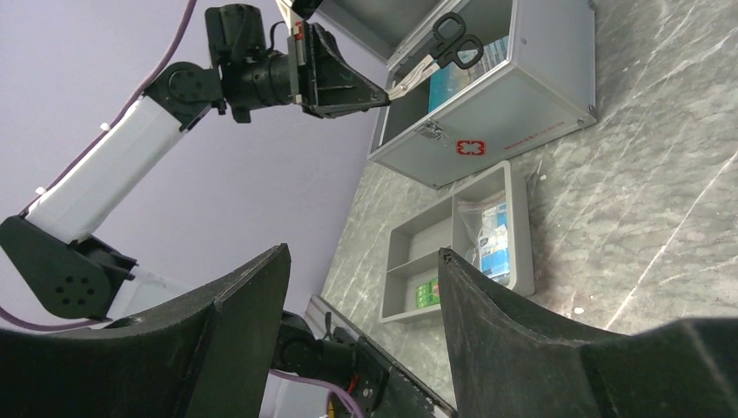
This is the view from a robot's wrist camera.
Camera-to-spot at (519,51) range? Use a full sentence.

The spot at (519,51) is at a depth of 31.6cm.

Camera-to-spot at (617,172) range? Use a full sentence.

The spot at (617,172) is at a depth of 32.2cm.

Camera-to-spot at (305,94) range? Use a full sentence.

The spot at (305,94) is at a depth of 42.9cm.

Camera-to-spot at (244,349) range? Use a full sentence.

The spot at (244,349) is at a depth of 9.9cm.

